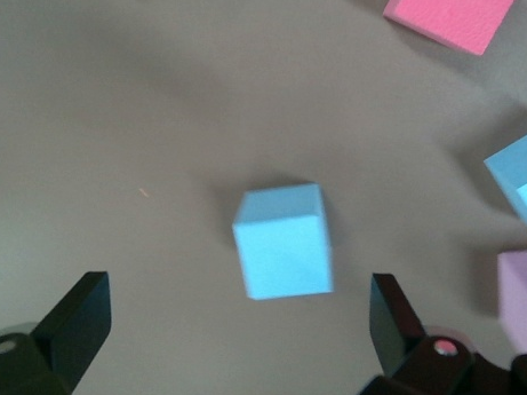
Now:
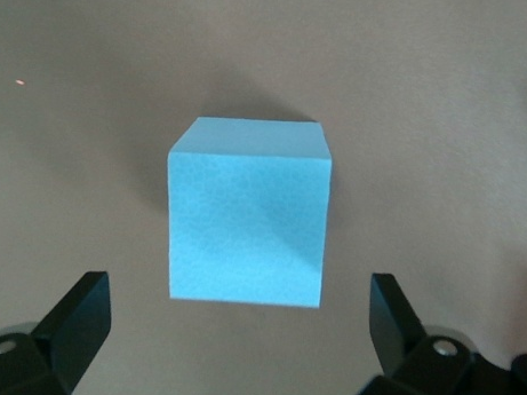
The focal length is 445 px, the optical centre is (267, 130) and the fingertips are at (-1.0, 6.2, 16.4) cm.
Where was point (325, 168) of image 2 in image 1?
[314, 220]
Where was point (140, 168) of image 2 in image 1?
[216, 225]
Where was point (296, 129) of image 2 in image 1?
[303, 192]
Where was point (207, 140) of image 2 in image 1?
[253, 211]
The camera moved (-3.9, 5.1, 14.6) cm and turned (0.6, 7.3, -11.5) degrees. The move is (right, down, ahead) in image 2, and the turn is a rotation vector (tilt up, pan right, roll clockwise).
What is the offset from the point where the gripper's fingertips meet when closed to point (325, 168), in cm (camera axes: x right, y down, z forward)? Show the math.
Match in image 1: (314, 220)
Lens distortion: small
Corrected for the turn = (314, 220) rotated by (-0.6, -7.3, 11.5) degrees = (238, 226)
Shift in x = 238 − 325 = -87 px
Pixels from centre = 238 − 267 = -29 px
Depth = (focal length × move right − pixels from centre × move ahead) ÷ shift = (445 × (-3.9) − (-29) × 14.6) ÷ (-87) = (-1735.5 − (-423.4)) ÷ (-87) = -1312.1 ÷ (-87) = 15.1 cm
Right of the camera = (x − centre x) × depth ÷ focal length = (325 − 267) × 15.1 ÷ 445 = 2.0 cm
Down from the camera = (y − centre y) × depth ÷ focal length = (168 − 130) × 15.1 ÷ 445 = 1.3 cm
From the fingertips = (right, down, depth) − fingertips = (2.0, 1.3, 15.1) − (-1.0, 6.2, 16.4) = (3.0, -4.9, -1.3) cm
Would closing now pinch that exact spot? no
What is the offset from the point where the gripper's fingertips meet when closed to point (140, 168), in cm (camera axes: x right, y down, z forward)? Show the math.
Match in image 1: (216, 225)
Lens distortion: small
Corrected for the turn = (216, 225) rotated by (-0.6, -7.3, 11.5) degrees = (138, 214)
Shift in y = 214 − 168 = 46 px
Pixels from centre = 214 − 130 = 84 px
Depth = (focal length × move down − pixels from centre × move ahead) ÷ shift = (445 × 5.1 − 84 × 14.6) ÷ 46 = (2269.5 − 1226.4) ÷ 46 = 1043.1 ÷ 46 = 22.7 cm
Right of the camera = (x − centre x) × depth ÷ focal length = (140 − 267) × 22.7 ÷ 445 = -6.5 cm
Down from the camera = (y − centre y) × depth ÷ focal length = (168 − 130) × 22.7 ÷ 445 = 1.9 cm
From the fingertips = (right, down, depth) − fingertips = (-6.5, 1.9, 22.7) − (-1.0, 6.2, 16.4) = (-5.5, -4.3, 6.3) cm
Would closing now pinch that exact spot? no
